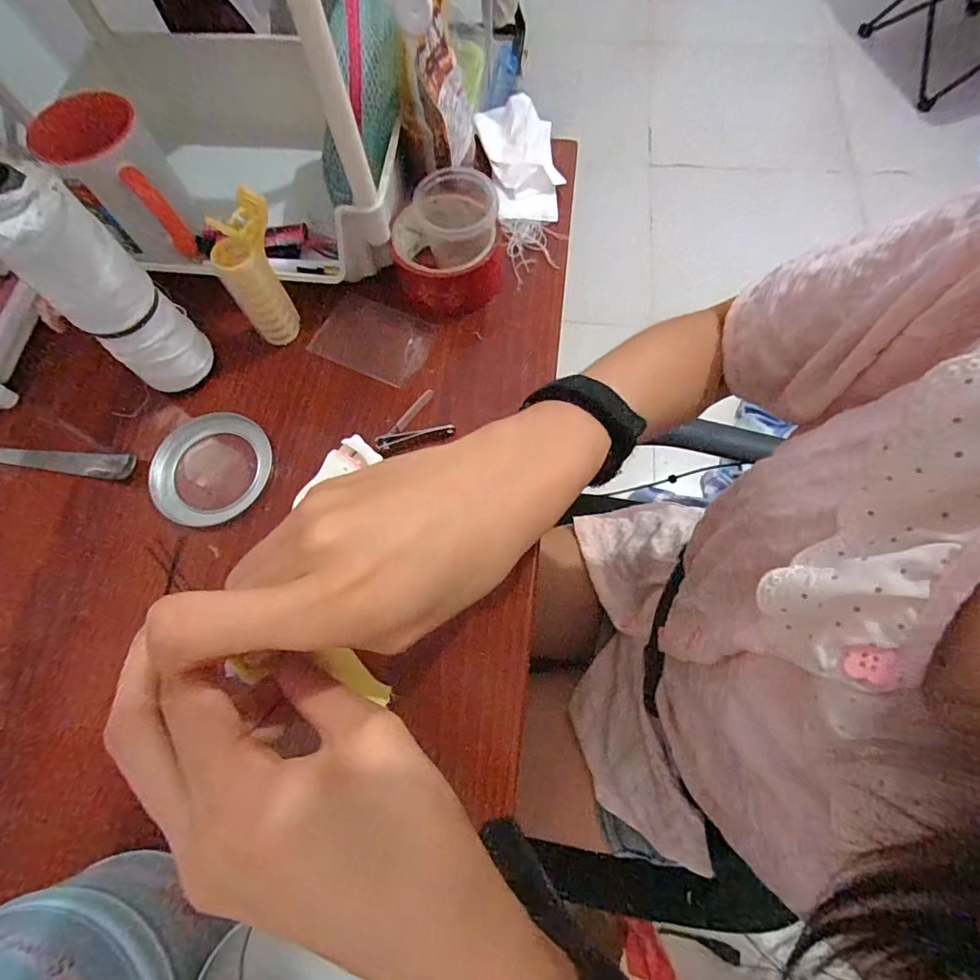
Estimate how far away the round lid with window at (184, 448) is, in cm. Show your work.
Edge pixels: (149, 469), (273, 469)
Physical span: about 9.4 cm
Span in the image = 273 - 149 = 124 px
Focal length: about 500 px
Distance from the camera = focal length * physical span / span in the image = 500 * 9.4 / 124 = 37.9 cm
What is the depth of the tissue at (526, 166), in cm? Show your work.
Edge pixels: (514, 94), (548, 223)
Physical span: about 12.5 cm
Span in the image = sqrt((548 - 514)^2 + (223 - 94)^2) = 133 px
Distance from the camera = focal length * physical span / span in the image = 500 * 12.5 / 133 = 47.0 cm
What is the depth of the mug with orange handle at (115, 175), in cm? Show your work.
Edge pixels: (37, 113), (199, 260)
Physical span: about 17.9 cm
Span in the image = sqrt((199 - 37)^2 + (260 - 113)^2) = 219 px
Distance from the camera = focal length * physical span / span in the image = 500 * 17.9 / 219 = 40.9 cm
